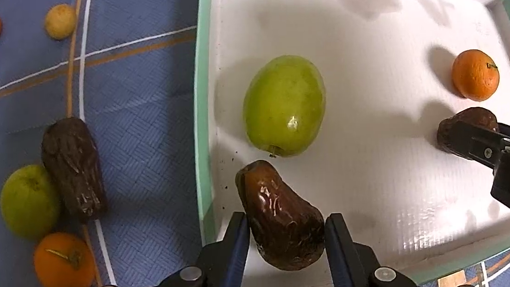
Operator: Suppose a straight sweep across the picture passes the yellowish fruit at (60, 21) and then the dark brown avocado. Does it end on the left or right side?
Robot: Right.
Operator: Suppose someone pokes the yellowish fruit at (60, 21) so it slides left in the picture; does it go away from the centre or toward the centre of the frame?
Robot: Away from the centre.
Operator: Compared with the yellowish fruit at (60, 21), does the dark brown avocado have more room between it and the photo's top edge?
Robot: Yes.
Operator: If you pan a magnifier downward starting at the photo's top edge, which of the dark brown avocado or the yellowish fruit at (60, 21) does it pass over first?
Robot: The yellowish fruit.
